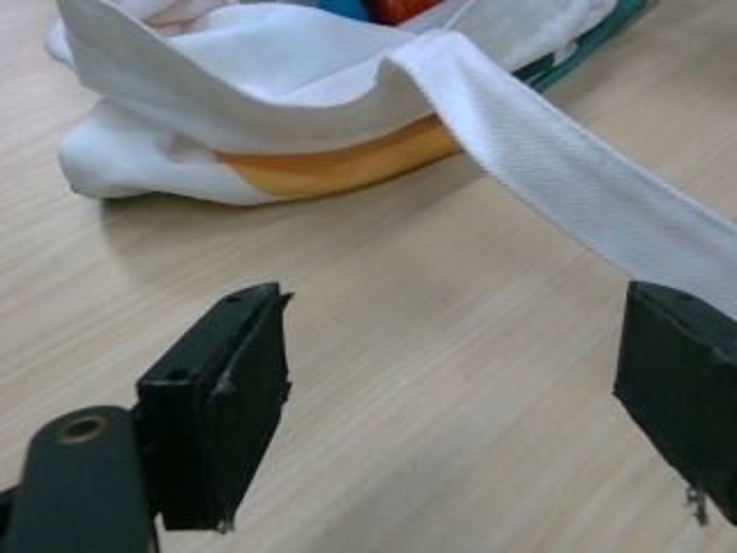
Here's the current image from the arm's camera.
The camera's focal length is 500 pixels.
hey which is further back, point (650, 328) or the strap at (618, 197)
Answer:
strap at (618, 197)
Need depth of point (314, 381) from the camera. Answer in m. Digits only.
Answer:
0.161
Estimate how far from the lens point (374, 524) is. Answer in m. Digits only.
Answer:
0.134
